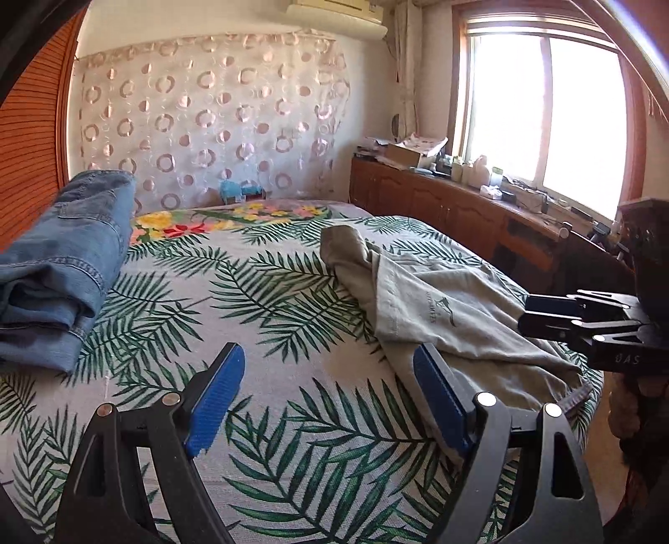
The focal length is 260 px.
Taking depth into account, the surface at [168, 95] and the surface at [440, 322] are 2.08 meters apart.
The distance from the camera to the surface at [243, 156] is 1.72 meters.
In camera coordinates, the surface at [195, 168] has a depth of 1.60 meters.
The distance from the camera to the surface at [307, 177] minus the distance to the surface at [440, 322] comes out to 1.78 meters.
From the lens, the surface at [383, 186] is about 1.81 meters away.
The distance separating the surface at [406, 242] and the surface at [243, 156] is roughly 1.77 meters.
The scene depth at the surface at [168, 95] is 1.20 meters.
